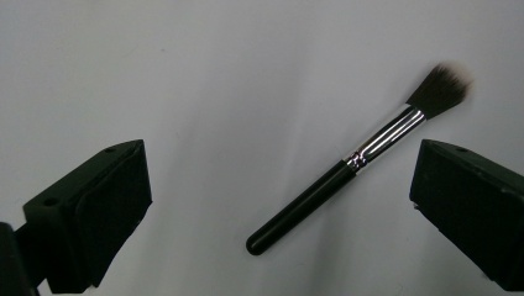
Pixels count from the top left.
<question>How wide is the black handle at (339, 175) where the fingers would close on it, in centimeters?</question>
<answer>About 1.1 centimeters.</answer>
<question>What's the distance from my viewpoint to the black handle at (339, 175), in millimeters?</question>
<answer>About 147 millimeters.</answer>
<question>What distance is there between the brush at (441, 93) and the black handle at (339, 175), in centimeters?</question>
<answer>About 7.1 centimeters.</answer>
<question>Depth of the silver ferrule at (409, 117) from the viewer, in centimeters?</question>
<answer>About 14.4 centimeters.</answer>
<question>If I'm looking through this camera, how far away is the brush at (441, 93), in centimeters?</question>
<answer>About 14.3 centimeters.</answer>
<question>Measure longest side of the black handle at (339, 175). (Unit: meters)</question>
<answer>About 0.073 meters.</answer>
